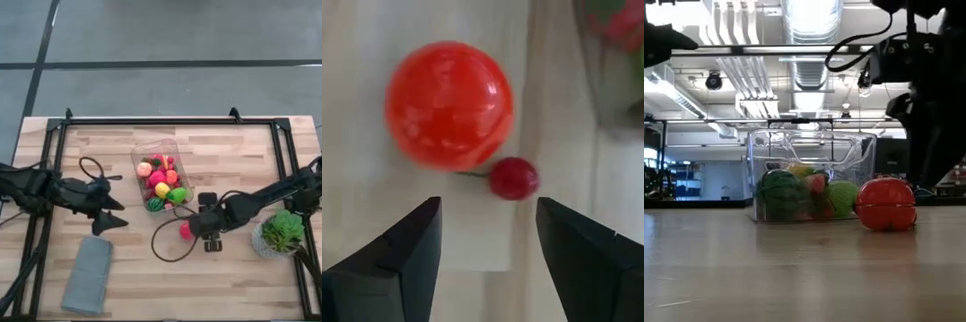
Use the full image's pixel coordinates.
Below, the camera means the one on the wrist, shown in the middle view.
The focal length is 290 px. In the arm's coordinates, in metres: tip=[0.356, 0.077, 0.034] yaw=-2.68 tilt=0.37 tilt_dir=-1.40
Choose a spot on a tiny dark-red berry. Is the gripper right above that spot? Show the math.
Tiny dark-red berry: pixel (514, 177)
Where the gripper would land: (480, 195)
Offset right in the image ≈ 0.013 m
Offset up in the image ≈ 0.010 m
Image right, in the arm's axes = (cos(yaw), sin(yaw)) = (cos(-2.68), sin(-2.68)) = (-0.895, -0.445)
Image up, in the arm's axes = (-sin(yaw), cos(yaw)) = (0.445, -0.895)
Move = offset right · image right + offset up · image up = 0.013 · (-0.895, -0.445) + 0.010 · (0.445, -0.895) = (-0.007, -0.015) m
Target = tip + move = (0.356, 0.077) + (-0.007, -0.015) = (0.349, 0.062) m
Distance to move = √((-0.007)² + (-0.015)²) = 0.017 m
Lined up (within 0.02 m)? 0.017 < 0.02, so yes
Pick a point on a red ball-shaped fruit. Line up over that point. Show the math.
Red ball-shaped fruit: pixel (448, 106)
Where the gripper would land: (480, 195)
Offset right in the image ≈ -0.019 m
Offset up in the image ≈ 0.038 m
Image right, in the arm's axes = (cos(yaw), sin(yaw)) = (cos(-2.68), sin(-2.68)) = (-0.895, -0.445)
Image up, in the arm's axes = (-sin(yaw), cos(yaw)) = (0.445, -0.895)
Move = offset right · image right + offset up · image up = -0.019 · (-0.895, -0.445) + 0.038 · (0.445, -0.895) = (0.034, -0.026) m
Target = tip + move = (0.356, 0.077) + (0.034, -0.026) = (0.390, 0.051) m
Distance to move = √(0.034² + (-0.026)²) = 0.043 m
Lined up to begin with (within 0.02 m)? 0.043 ≥ 0.02, so no
